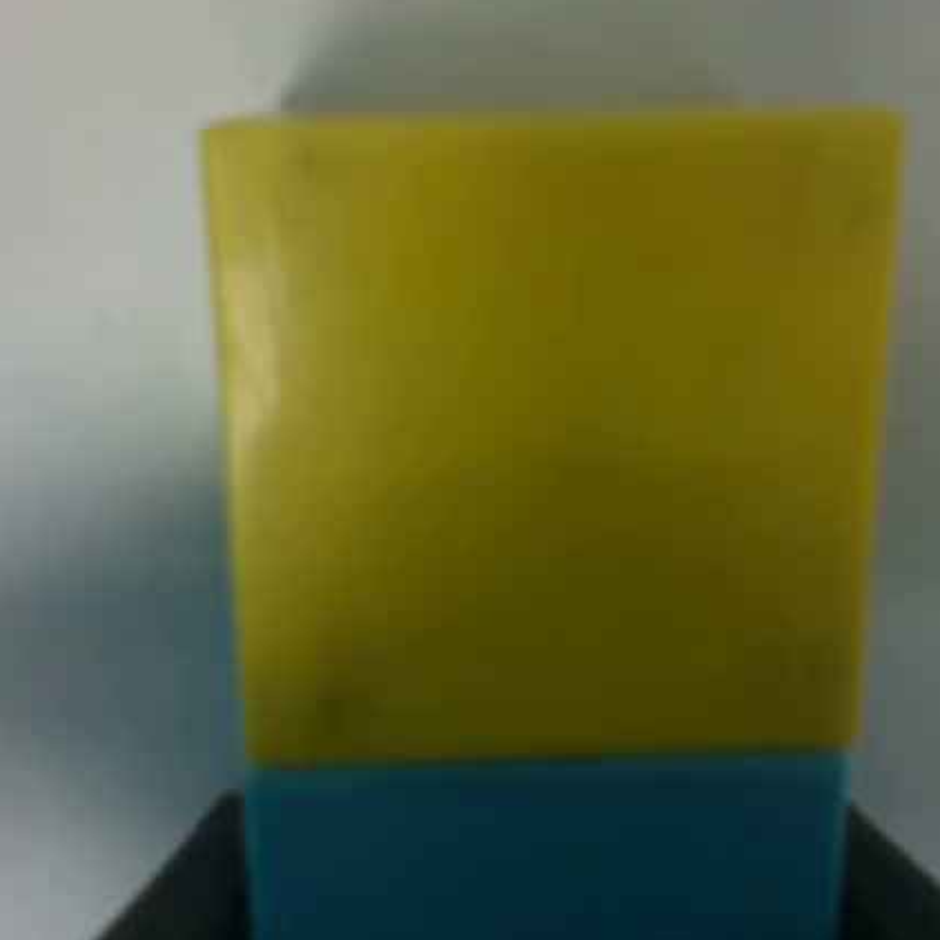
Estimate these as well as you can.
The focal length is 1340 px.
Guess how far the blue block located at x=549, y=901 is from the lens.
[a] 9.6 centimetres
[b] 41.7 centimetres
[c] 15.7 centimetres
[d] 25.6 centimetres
a
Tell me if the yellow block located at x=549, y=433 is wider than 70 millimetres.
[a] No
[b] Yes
a
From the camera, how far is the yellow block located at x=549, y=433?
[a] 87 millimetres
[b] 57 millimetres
a
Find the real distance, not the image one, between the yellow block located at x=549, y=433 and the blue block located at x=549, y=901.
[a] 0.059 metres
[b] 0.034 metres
b
